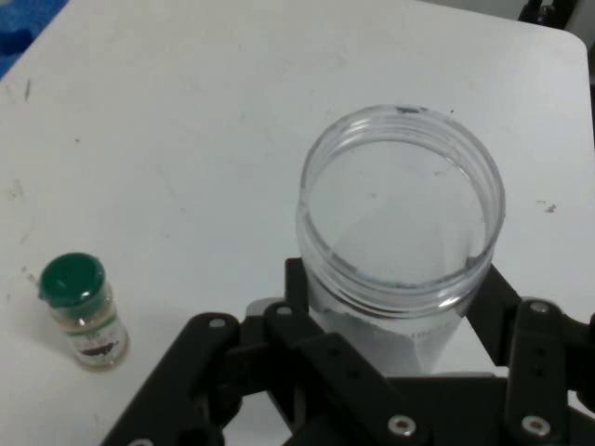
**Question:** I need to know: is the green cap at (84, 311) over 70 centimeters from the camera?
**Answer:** nope

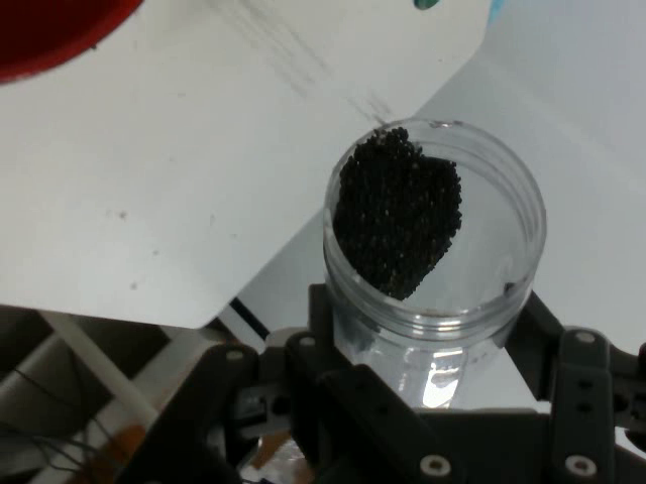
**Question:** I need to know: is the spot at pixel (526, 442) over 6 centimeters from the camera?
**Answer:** yep

